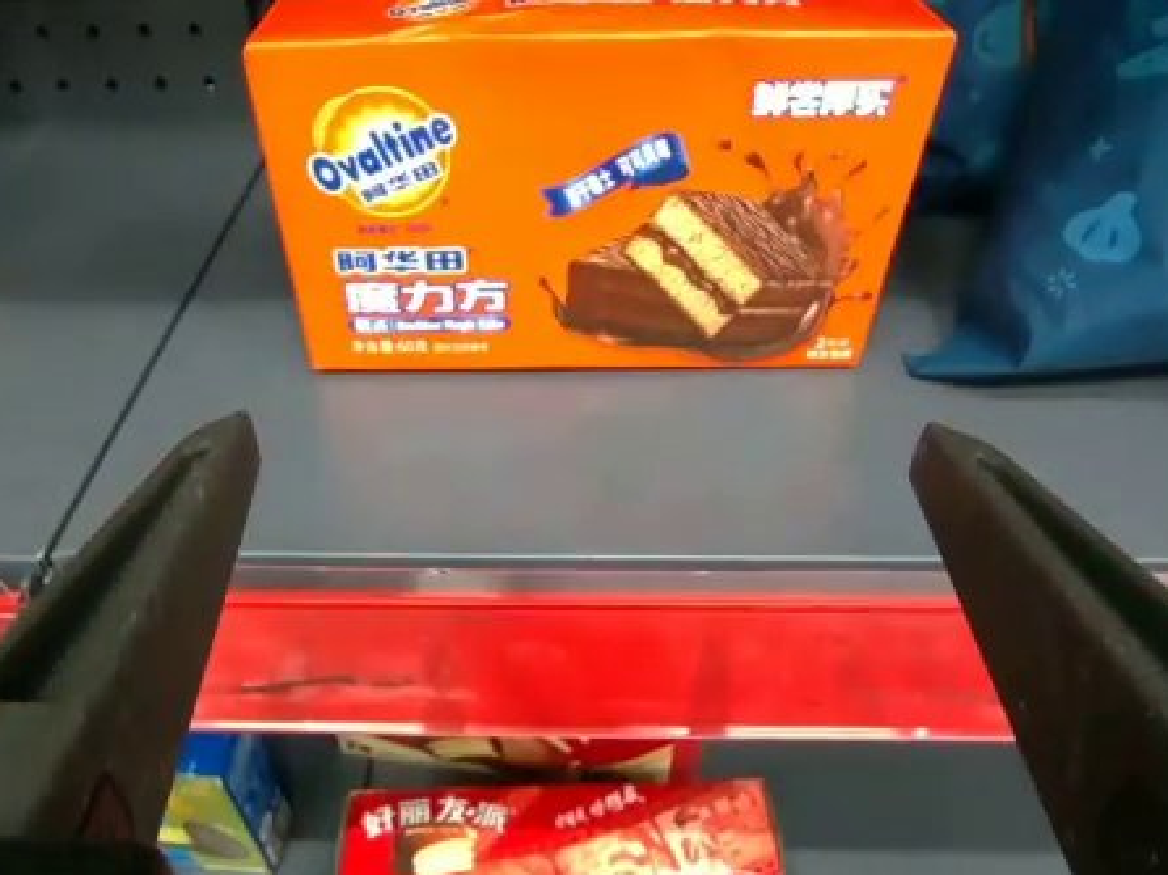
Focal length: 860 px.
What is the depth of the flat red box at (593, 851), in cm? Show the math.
Actual size: about 24.7 cm
Endpoints: (339, 851), (781, 851)
Size in the image = 781 - 339 = 442 px
Depth = focal length * actual size / size in the image = 860 * 24.7 / 442 = 48.1 cm
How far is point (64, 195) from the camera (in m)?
0.373
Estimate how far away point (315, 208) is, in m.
0.242
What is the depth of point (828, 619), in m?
0.213
